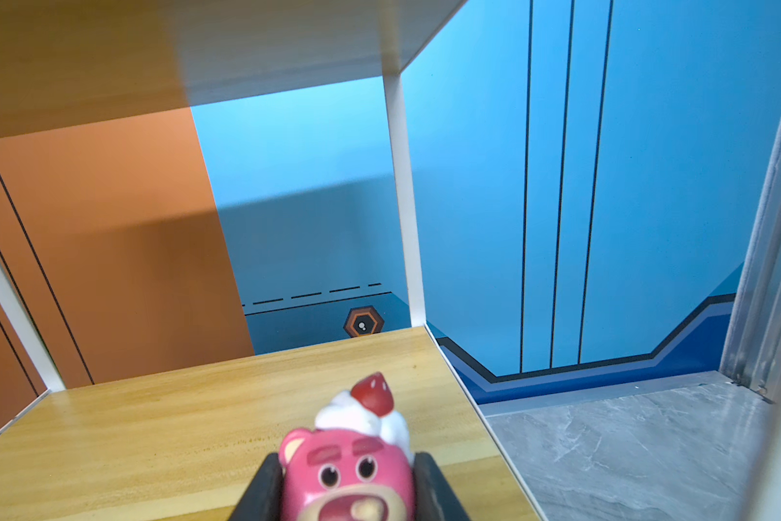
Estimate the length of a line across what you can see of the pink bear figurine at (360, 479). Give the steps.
Real size ≈ 3.0 cm
Opposite edges: (283, 484), (412, 477)
Size in pixels = √((412 - 283)² + (484 - 477)²) = 129 px
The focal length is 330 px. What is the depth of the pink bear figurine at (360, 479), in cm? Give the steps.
Depth = focal length · real size / size in pixels = 330 · 3.0 / 129 = 7.7 cm
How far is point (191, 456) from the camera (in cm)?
16.7
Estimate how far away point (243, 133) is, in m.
0.32
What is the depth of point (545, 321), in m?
0.39
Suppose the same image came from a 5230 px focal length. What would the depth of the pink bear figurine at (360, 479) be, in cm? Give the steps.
Depth = focal length · real size / size in pixels = 5230 · 3.0 / 129 = 121.6 cm
